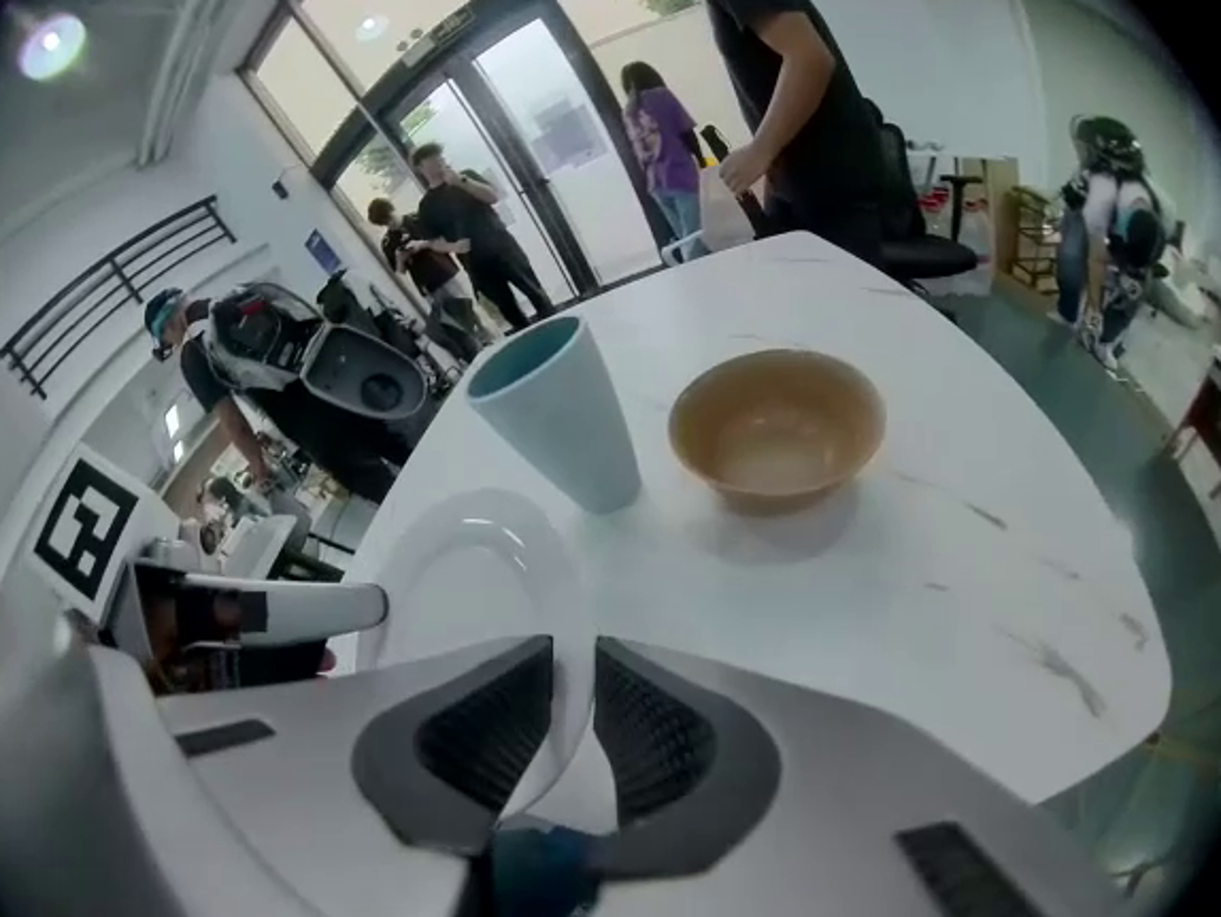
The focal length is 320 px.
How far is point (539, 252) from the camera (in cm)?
243.4
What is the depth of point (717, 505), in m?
0.191
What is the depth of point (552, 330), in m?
0.176
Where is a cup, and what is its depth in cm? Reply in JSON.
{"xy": [556, 420], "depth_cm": 16.0}
